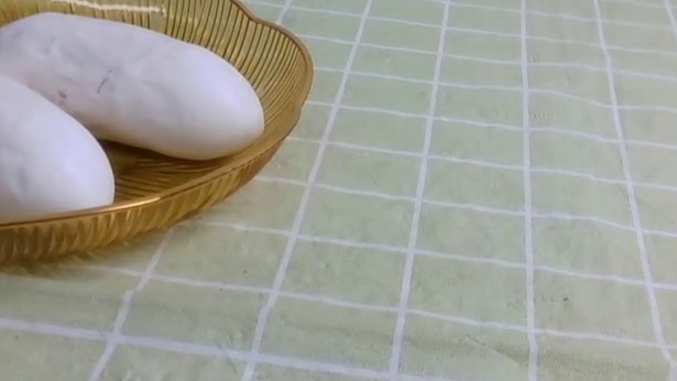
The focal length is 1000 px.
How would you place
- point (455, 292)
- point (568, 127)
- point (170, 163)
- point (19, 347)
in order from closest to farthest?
point (19, 347), point (455, 292), point (170, 163), point (568, 127)

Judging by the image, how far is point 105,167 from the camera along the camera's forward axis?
38.6cm

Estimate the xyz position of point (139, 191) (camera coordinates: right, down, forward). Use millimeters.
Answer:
(-83, 0, 420)

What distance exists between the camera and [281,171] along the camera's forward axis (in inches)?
17.86

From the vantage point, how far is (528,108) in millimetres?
526

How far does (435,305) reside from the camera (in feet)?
1.241

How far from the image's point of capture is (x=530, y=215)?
0.438m

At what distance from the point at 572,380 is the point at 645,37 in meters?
0.334

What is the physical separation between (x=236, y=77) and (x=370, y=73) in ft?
0.439

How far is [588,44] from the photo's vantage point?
1.987 feet

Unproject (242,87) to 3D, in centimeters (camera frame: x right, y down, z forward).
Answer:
(-4.0, -4.4, 42.9)

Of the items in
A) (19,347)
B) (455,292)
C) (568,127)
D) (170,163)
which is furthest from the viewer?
(568,127)

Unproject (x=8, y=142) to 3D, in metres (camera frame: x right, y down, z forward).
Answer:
(-0.117, -0.017, 0.363)

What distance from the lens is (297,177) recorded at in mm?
449

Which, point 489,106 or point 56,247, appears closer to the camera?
point 56,247

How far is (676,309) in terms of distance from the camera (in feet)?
1.268

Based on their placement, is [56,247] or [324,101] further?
[324,101]

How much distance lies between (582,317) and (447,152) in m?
0.129

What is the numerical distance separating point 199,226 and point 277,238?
0.107 ft

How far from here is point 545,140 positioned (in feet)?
1.636

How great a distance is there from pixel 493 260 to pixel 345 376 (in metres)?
0.096

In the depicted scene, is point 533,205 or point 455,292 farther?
point 533,205

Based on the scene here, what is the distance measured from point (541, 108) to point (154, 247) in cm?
23.2
